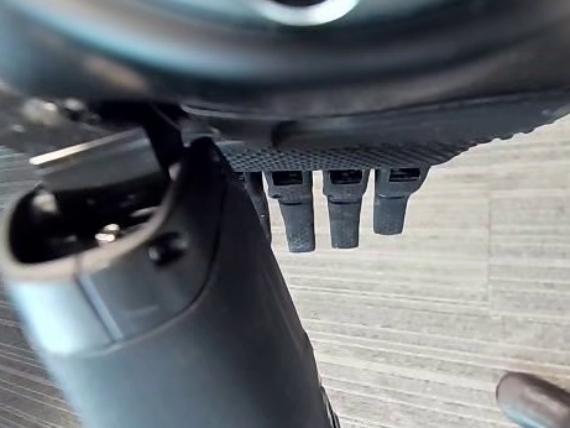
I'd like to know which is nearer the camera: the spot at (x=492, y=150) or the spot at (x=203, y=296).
The spot at (x=203, y=296).
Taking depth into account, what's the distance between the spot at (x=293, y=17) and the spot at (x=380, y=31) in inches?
0.5 in.
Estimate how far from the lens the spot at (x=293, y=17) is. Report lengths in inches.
1.9 in.
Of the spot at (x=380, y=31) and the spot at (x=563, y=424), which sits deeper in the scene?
The spot at (x=563, y=424).
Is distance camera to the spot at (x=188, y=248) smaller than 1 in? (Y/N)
N.
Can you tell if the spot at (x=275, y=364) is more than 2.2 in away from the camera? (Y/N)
Y.
